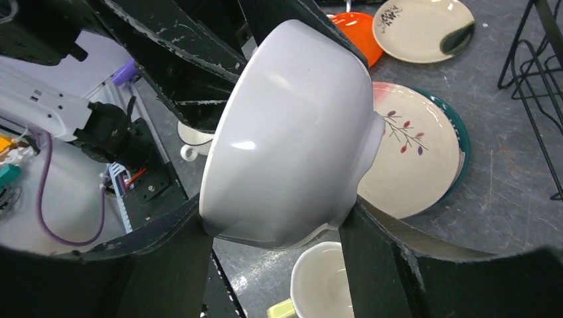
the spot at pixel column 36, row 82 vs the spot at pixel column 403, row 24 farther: the spot at pixel column 403, row 24
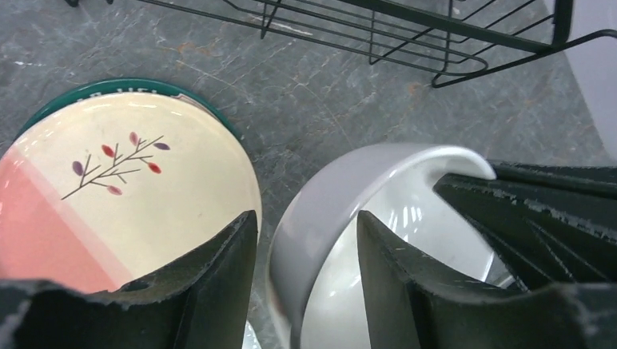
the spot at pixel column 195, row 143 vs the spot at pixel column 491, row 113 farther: the spot at pixel column 491, row 113
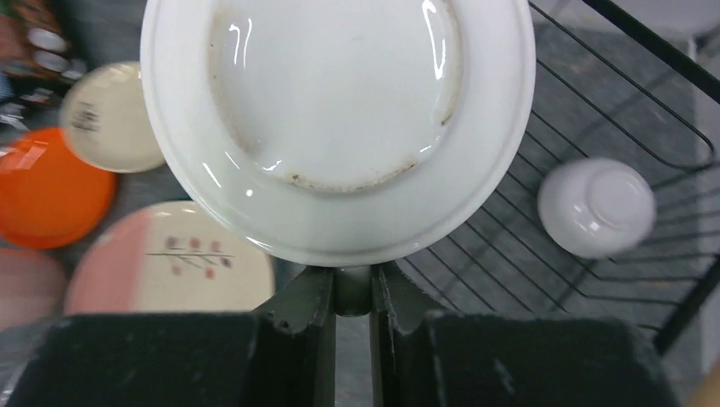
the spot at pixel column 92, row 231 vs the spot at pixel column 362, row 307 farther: the spot at pixel column 92, row 231
